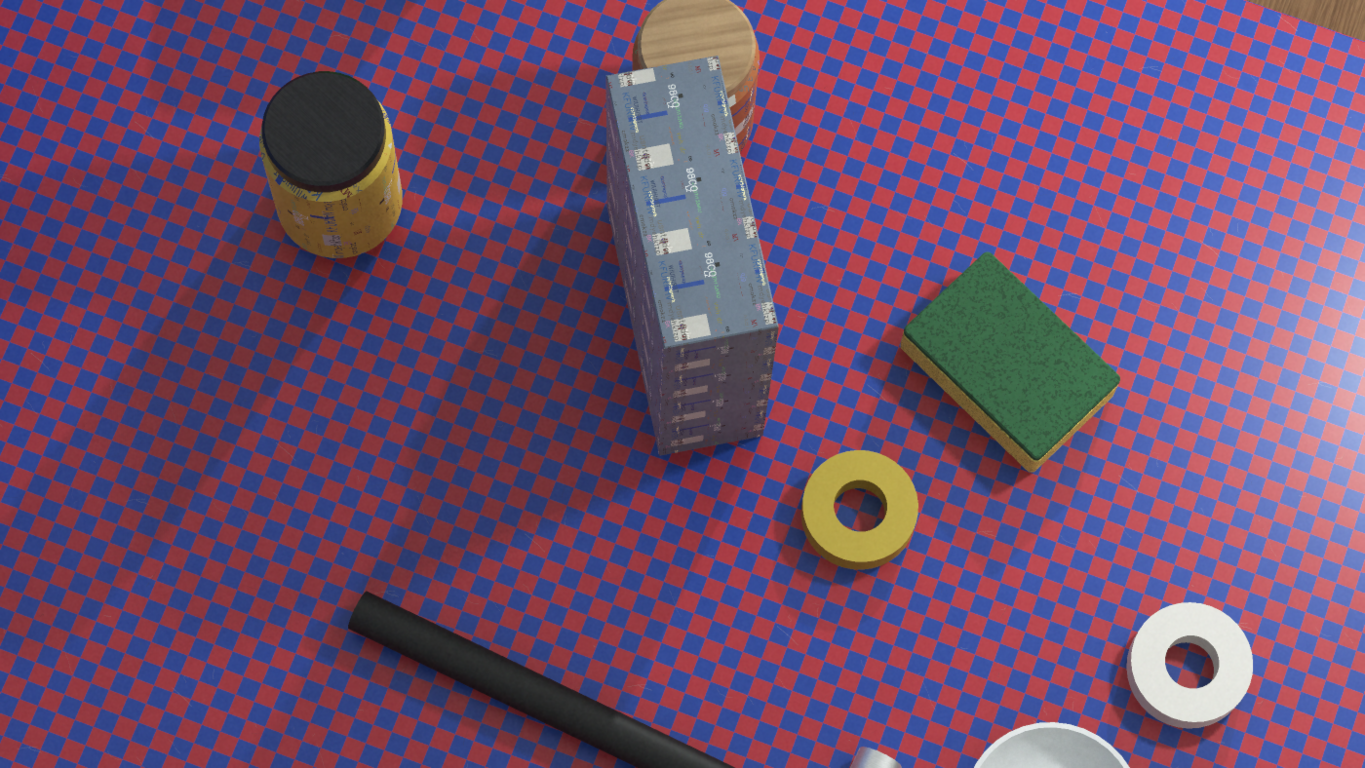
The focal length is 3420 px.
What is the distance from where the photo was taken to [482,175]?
2.107 meters

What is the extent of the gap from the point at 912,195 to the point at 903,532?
0.725 feet

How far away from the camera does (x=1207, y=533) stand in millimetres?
2049

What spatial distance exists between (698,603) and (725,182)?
284mm

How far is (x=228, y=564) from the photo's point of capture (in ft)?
6.667

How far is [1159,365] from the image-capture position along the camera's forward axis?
2.079 meters

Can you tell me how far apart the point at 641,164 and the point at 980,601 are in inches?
13.96

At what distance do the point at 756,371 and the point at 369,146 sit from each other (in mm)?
263

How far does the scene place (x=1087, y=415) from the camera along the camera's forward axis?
6.712ft

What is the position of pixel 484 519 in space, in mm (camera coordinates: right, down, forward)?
(-119, 81, 2043)

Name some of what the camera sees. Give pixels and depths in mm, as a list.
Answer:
- jar (331,165): 1973 mm

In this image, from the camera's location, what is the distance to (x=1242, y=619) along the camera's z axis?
6.672ft

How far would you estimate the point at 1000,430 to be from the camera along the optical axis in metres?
2.039

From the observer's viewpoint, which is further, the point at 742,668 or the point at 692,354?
the point at 742,668

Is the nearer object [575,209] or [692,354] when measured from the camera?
[692,354]

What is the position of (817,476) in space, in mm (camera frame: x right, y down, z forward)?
(80, 55, 2035)

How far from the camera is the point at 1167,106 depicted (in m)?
2.129
